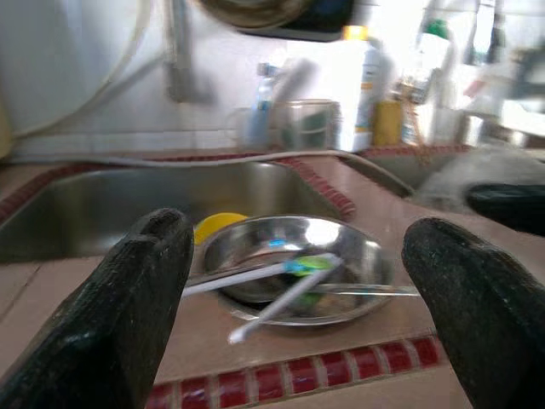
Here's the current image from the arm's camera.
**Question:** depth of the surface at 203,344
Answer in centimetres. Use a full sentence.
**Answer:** The surface at 203,344 has a depth from the camera of 21.0 centimetres.

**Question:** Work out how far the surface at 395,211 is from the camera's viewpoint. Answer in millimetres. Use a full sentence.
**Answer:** In camera coordinates, the surface at 395,211 has a depth of 406 millimetres.

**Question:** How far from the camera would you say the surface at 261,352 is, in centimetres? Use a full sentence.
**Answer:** The estimated depth of the surface at 261,352 from the camera is 20.4 centimetres.

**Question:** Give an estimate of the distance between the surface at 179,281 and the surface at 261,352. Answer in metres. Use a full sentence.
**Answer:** The estimated distance from the surface at 261,352 to the surface at 179,281 is 0.132 metres.

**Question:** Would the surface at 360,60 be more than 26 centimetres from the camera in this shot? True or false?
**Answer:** true

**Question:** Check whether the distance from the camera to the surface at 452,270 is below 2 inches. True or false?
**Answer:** false

